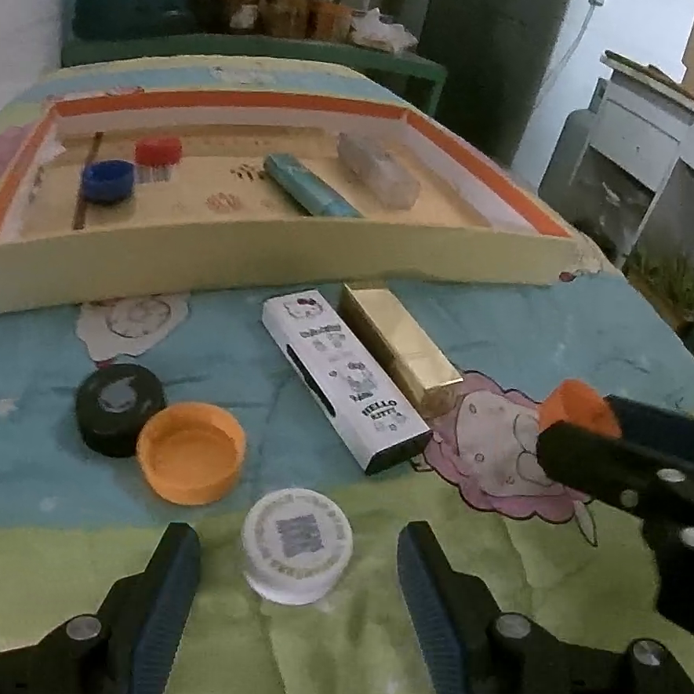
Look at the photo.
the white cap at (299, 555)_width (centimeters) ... 2.9
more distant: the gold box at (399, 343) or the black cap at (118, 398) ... gold box
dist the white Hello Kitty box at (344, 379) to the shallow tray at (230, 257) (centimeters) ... 7.1
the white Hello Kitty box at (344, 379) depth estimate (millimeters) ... 160
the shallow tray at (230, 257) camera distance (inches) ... 7.3
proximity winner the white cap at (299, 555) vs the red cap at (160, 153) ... white cap
